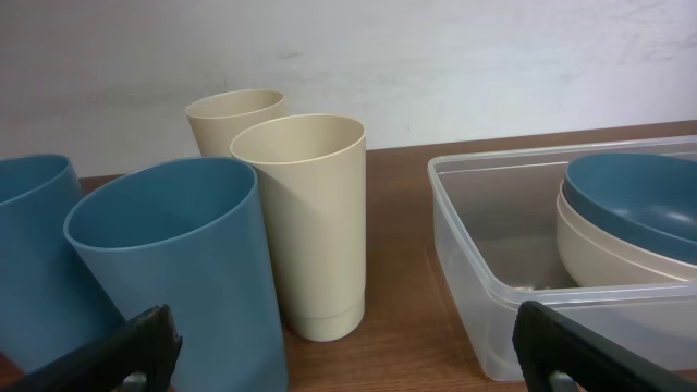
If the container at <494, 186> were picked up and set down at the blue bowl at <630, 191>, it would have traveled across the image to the right.
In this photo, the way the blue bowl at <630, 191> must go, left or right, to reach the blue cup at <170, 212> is left.
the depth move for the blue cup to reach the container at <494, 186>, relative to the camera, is farther
